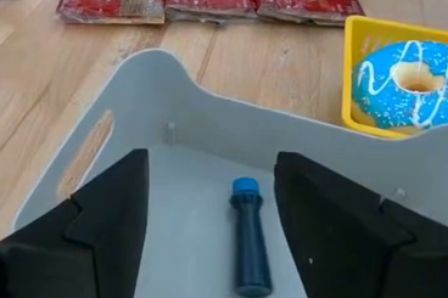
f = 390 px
### Exercise: find the lateral displacement from the fingertips to the slim blue marker-like stick at (x=250, y=239).
[a] left 33 millimeters [b] right 33 millimeters
b

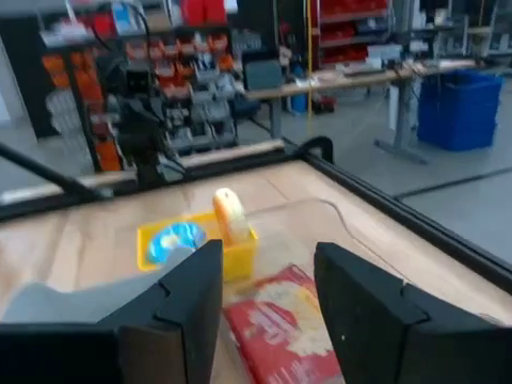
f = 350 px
### Exercise: find the lateral displacement from the fingertips to the packet at (x=281, y=314).
[a] left 34 millimeters [b] right 34 millimeters
b

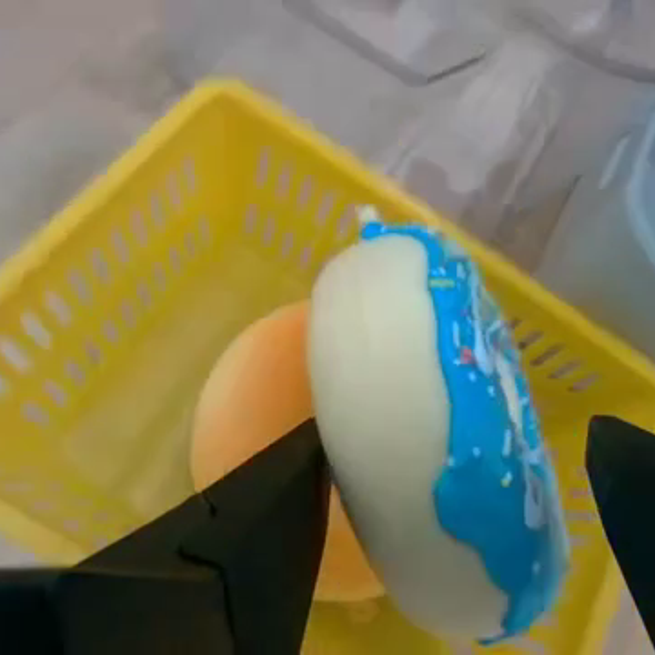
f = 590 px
### Exercise: find the lateral displacement from the fingertips to the blue-iced donut at (x=426, y=446).
left 7 millimeters

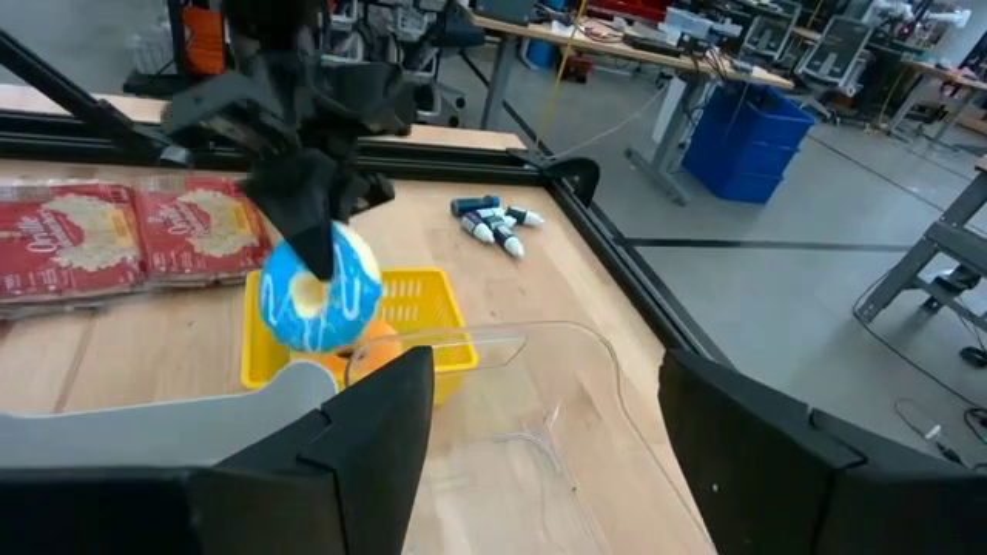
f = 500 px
### Exercise: find the lateral displacement from the fingertips to the blue-iced doughnut at (x=321, y=290).
[a] right 122 millimeters [b] left 122 millimeters
b

